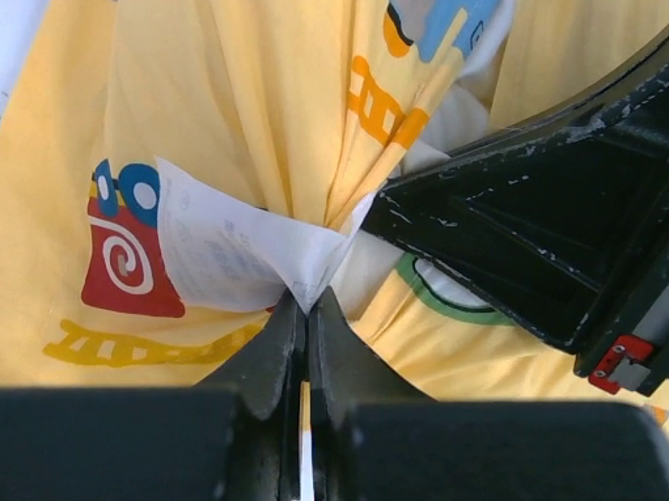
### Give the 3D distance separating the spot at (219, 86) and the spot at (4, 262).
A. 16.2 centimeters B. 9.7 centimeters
B

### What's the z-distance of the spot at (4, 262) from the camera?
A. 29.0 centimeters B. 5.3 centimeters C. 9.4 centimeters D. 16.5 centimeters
D

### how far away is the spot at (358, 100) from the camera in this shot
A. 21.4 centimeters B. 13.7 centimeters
B

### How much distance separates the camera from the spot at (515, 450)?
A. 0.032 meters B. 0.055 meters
A

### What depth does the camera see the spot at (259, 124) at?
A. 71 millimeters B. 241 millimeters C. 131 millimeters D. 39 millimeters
C

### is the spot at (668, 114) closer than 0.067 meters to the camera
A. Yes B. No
B

